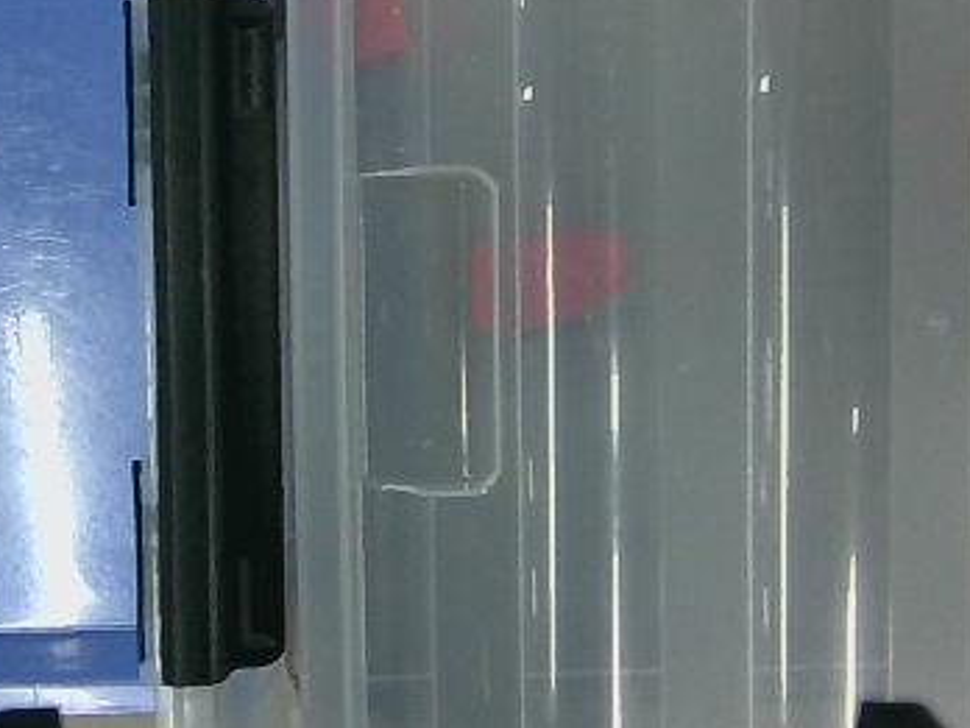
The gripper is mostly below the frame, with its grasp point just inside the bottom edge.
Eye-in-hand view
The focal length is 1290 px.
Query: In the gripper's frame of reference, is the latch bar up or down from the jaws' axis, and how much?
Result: Up by 1.9 cm.
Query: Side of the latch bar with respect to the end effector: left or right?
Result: Left.
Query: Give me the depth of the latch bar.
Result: 33.1 cm.
